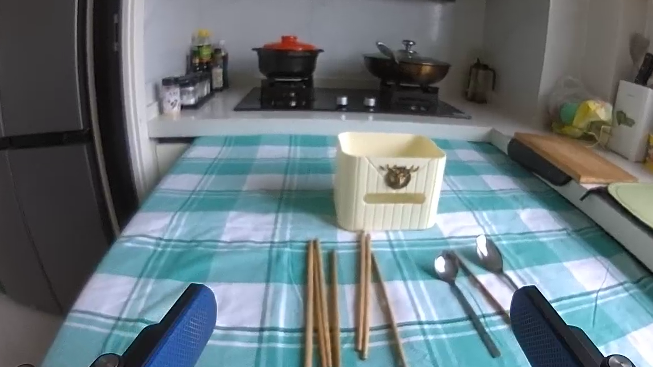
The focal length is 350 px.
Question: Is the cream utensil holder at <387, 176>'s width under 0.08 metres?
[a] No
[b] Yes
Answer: [a] No

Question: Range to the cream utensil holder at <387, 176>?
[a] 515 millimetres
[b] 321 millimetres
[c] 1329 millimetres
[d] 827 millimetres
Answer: [a] 515 millimetres

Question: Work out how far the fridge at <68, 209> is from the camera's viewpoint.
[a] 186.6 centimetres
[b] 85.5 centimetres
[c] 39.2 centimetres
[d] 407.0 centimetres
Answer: [b] 85.5 centimetres

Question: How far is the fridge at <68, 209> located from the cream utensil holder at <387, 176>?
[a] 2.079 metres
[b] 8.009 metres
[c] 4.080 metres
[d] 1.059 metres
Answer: [d] 1.059 metres

